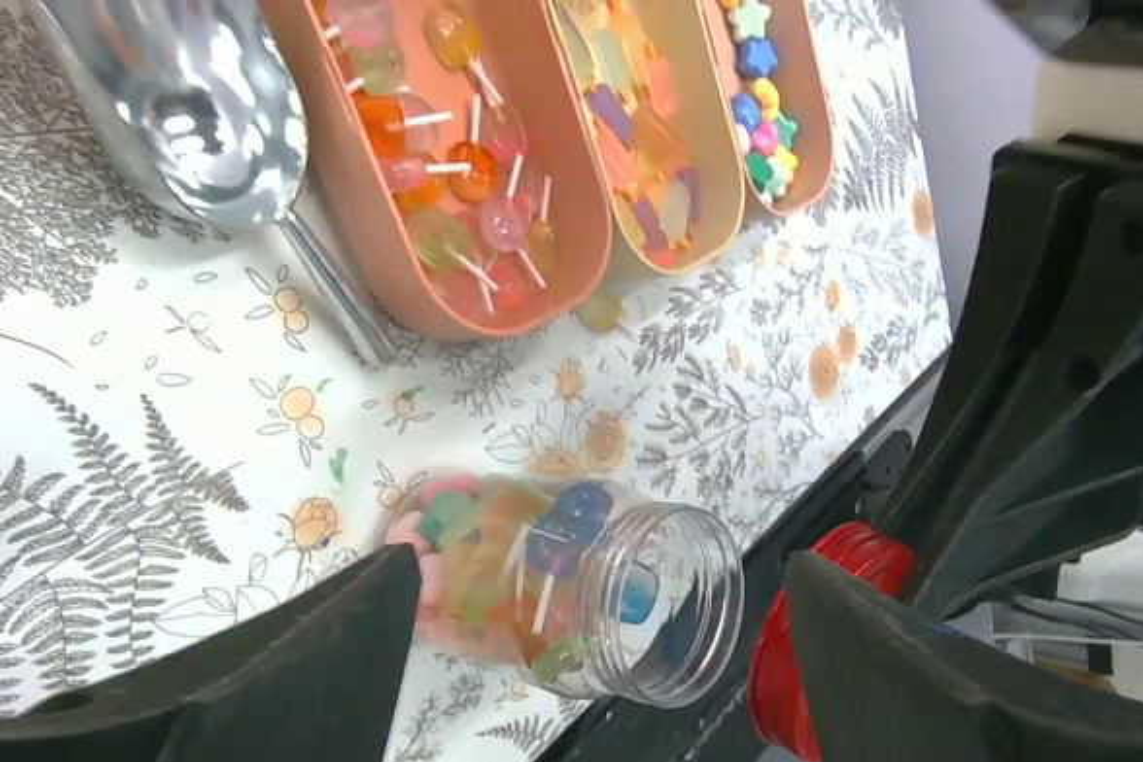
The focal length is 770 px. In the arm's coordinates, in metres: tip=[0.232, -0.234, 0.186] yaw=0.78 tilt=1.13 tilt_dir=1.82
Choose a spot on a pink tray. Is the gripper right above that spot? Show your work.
Pink tray: at (477, 327)
Where the gripper would land: (256, 529)
Error right in the picture ≈ 0.058 m
Error up in the picture ≈ 0.072 m
Picture right, in the arm's axes = (cos(yaw), sin(yaw)) = (cos(0.78), sin(0.78)) = (0.711, 0.703)
Picture up, in the arm's axes = (-sin(yaw), cos(yaw)) = (-0.703, 0.711)
Move = error right × picture right + error up × picture up = 0.058 × (0.711, 0.703) + 0.072 × (-0.703, 0.711) = (-0.009, 0.092) m
New position = tip + move = (0.232, -0.234) + (-0.009, 0.092) = (0.223, -0.142) m
Distance to move = √((-0.009)² + 0.092²) = 0.092 m
Lined up (within 0.02 m)? 0.092 ≥ 0.02, so no
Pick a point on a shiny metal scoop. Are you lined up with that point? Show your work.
Shiny metal scoop: at (195, 98)
Where the gripper would land: (256, 529)
Error right in the picture ≈ -0.035 m
Error up in the picture ≈ 0.126 m
Picture right, in the arm's axes = (cos(yaw), sin(yaw)) = (cos(0.78), sin(0.78)) = (0.711, 0.703)
Picture up, in the arm's axes = (-sin(yaw), cos(yaw)) = (-0.703, 0.711)
Move = error right × picture right + error up × picture up = -0.035 × (0.711, 0.703) + 0.126 × (-0.703, 0.711) = (-0.113, 0.065) m
New position = tip + move = (0.232, -0.234) + (-0.113, 0.065) = (0.119, -0.169) m
Distance to move = √((-0.113)² + 0.065²) = 0.130 m
Lined up (within 0.02 m)? 0.130 ≥ 0.02, so no
